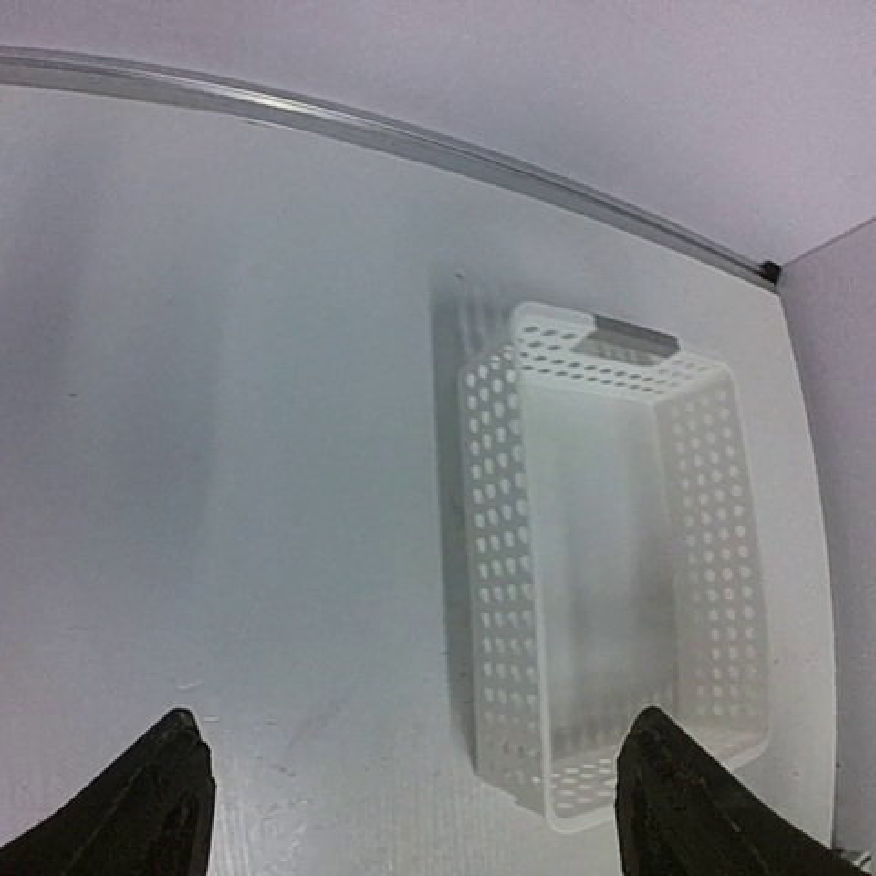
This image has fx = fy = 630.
The basket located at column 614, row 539 sits 375 mm from the gripper's fingertips.
